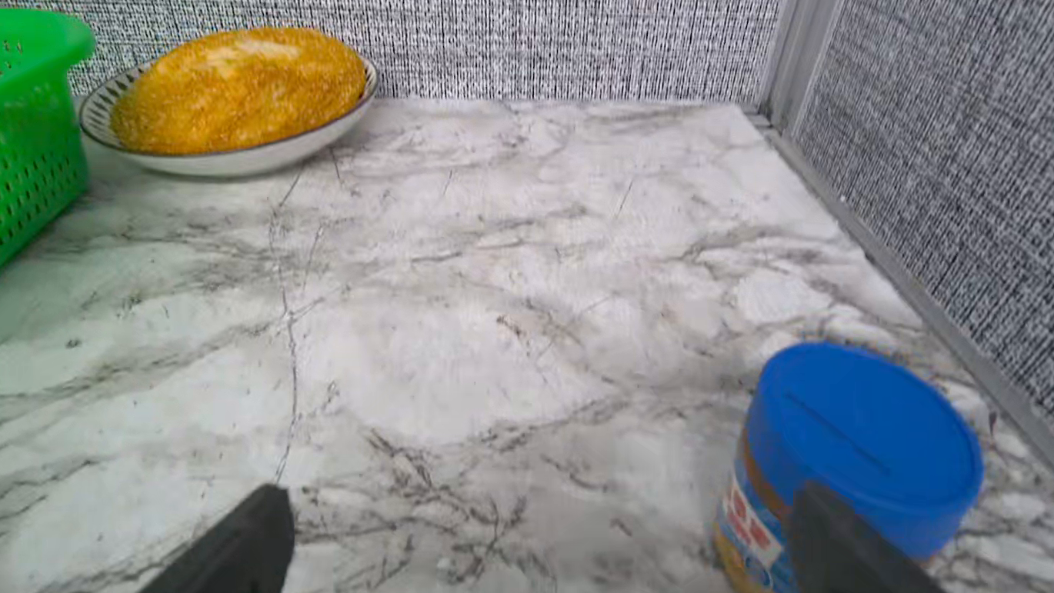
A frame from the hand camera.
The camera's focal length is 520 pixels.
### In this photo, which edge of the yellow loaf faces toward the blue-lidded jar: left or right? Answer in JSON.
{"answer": "right"}

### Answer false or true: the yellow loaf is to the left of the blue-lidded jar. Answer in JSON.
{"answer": "true"}

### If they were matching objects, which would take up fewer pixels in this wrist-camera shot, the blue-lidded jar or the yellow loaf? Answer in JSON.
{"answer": "the yellow loaf"}

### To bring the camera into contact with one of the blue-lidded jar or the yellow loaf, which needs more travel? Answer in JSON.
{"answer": "the yellow loaf"}

